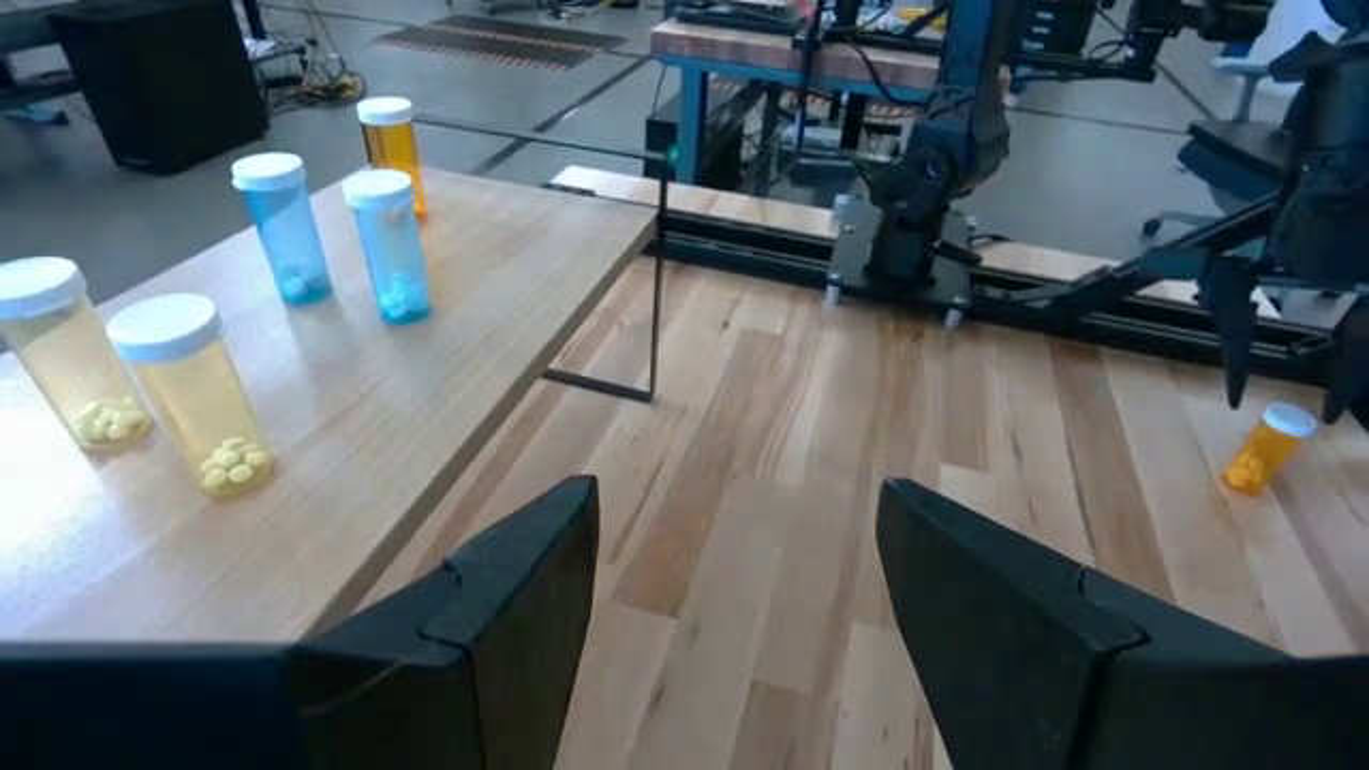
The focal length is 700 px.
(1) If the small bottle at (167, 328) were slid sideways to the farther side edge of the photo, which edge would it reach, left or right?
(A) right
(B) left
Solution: A
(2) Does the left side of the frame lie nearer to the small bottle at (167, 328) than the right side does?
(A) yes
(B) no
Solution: A
